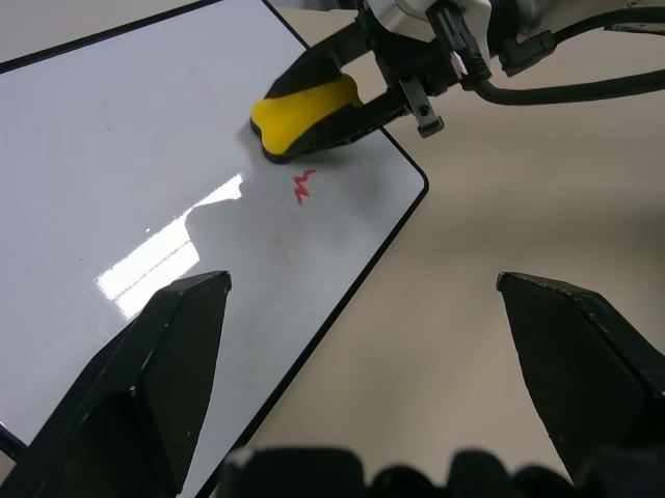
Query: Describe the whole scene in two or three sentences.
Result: A whiteboard with a black border lies at an angle on a pale beige surface, with a bright reflection on it and a small red squiggle near one corner. At the top, a black robotic gripper with cables holds a yellow and black eraser against the board. Dark fingers, probably those of the gripper carrying the camera, frame the lower left and right of the view.
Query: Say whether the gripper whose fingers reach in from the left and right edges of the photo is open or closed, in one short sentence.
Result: It is open, with a wide gap between its fingers.
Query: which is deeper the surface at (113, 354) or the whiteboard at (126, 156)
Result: The whiteboard at (126, 156)
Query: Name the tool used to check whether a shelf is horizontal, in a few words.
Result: A spirit level.
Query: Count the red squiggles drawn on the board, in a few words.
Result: Just one.
